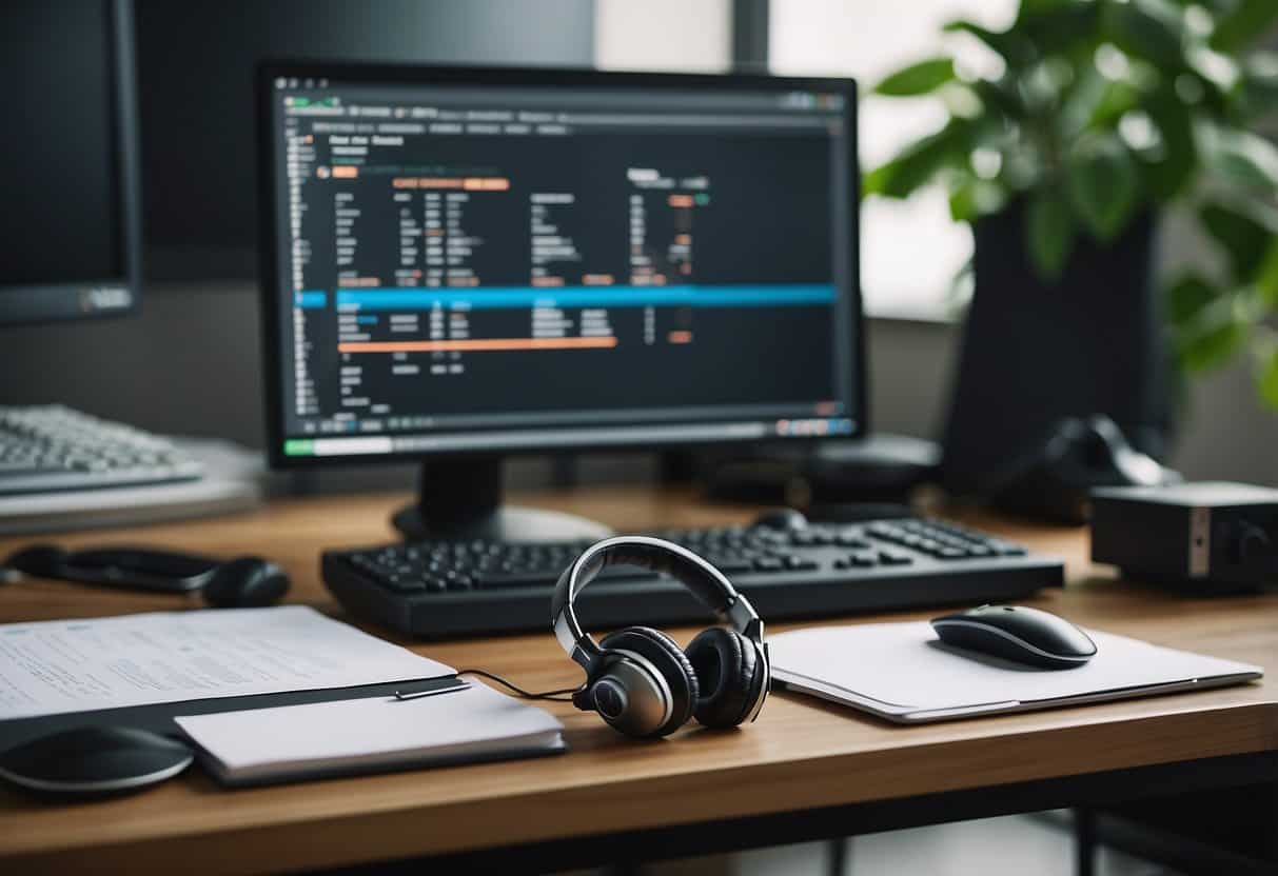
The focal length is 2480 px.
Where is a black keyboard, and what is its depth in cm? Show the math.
Pixel: (649, 595)
Edge pixels: (332, 590), (1058, 559)
Apparent size = √((1058 − 332)² + (590 − 559)²) = 727 px
Physical size ≈ 47.9 cm
Distance = focal length × physical size ÷ apparent size = 2480 × 47.9 ÷ 727 = 163.4 cm
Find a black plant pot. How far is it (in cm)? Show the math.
Pixel: (1055, 352)
Edge pixels: (949, 492), (1152, 219)
Apparent size = √((1152 − 949)² + (492 − 219)²) = 340 px
Physical size ≈ 30.3 cm
Distance = focal length × physical size ÷ apparent size = 2480 × 30.3 ÷ 340 = 221.0 cm
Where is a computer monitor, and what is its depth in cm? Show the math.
Pixel: (550, 269)
Edge pixels: (263, 279), (857, 258)
Apparent size = √((857 − 263)² + (279 − 258)²) = 594 px
Physical size ≈ 43.2 cm
Distance = focal length × physical size ÷ apparent size = 2480 × 43.2 ÷ 594 = 180.4 cm
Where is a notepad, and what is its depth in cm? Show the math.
Pixel: (976, 679)
Edge pixels: (772, 668), (1259, 676)
Apparent size = √((1259 − 772)² + (676 − 668)²) = 487 px
Physical size ≈ 28.5 cm
Distance = focal length × physical size ÷ apparent size = 2480 × 28.5 ÷ 487 = 145.1 cm
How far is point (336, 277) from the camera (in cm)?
174.1
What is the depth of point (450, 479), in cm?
183.8
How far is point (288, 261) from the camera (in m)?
1.728
